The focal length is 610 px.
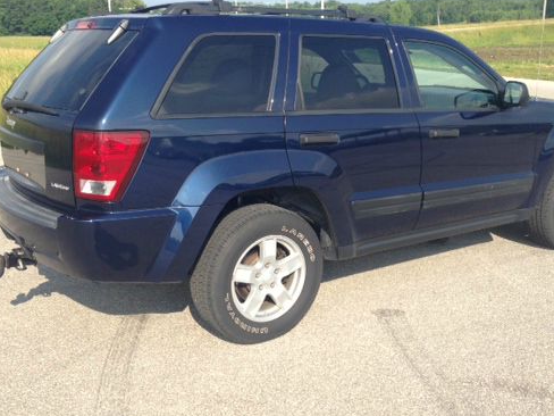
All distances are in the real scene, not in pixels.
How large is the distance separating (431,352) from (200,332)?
1.35m

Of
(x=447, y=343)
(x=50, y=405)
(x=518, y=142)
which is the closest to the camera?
(x=50, y=405)

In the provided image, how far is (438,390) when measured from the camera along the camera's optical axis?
119 inches

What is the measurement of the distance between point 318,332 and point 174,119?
1.53m

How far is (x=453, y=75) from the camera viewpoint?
14.3 feet

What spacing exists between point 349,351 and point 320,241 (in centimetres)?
75

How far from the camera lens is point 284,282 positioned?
3.67 metres

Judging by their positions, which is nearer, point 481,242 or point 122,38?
point 122,38

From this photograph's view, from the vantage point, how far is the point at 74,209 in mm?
3075

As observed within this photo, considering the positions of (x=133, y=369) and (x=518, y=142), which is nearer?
(x=133, y=369)

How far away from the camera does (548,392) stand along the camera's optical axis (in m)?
3.00

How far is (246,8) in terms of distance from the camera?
145 inches

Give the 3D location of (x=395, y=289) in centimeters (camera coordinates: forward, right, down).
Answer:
(425, 82, 56)

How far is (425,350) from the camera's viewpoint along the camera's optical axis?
343 centimetres

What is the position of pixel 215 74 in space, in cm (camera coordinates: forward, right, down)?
(326, -33, -72)

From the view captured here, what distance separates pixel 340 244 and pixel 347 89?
0.96 metres

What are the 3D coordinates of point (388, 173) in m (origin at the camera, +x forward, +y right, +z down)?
(3.84, 0.71, -0.22)

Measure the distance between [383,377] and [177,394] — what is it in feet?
3.42

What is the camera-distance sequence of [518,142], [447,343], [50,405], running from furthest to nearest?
[518,142] > [447,343] > [50,405]

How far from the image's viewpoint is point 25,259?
140 inches

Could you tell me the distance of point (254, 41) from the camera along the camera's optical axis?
3423mm

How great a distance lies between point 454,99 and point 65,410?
312cm

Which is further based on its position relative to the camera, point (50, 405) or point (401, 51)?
point (401, 51)
